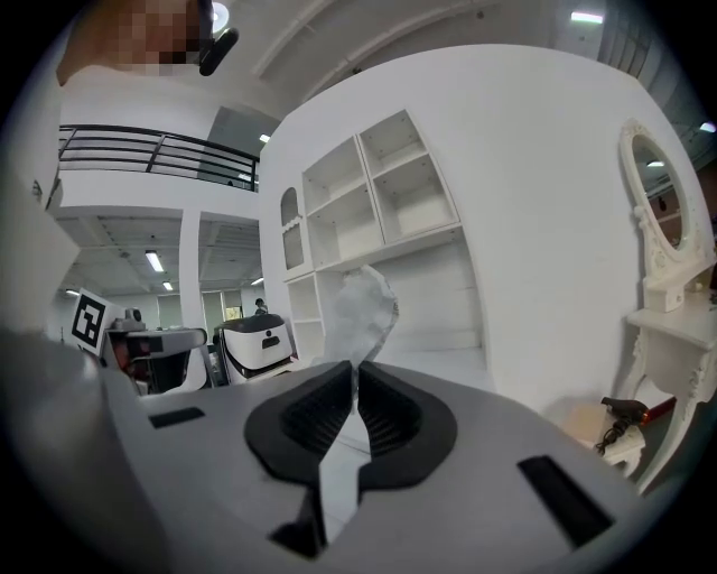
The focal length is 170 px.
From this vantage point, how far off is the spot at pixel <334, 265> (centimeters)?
The spot at pixel <334, 265> sits about 80.8 centimeters away.
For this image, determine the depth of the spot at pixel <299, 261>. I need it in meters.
Its depth is about 0.917 meters.
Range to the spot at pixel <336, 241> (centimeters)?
That's 107.0 centimeters.
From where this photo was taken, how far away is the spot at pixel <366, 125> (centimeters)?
It's 91.1 centimeters away.
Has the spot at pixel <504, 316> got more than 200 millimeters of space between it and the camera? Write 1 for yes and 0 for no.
1
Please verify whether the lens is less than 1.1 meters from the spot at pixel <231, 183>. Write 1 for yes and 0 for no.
0
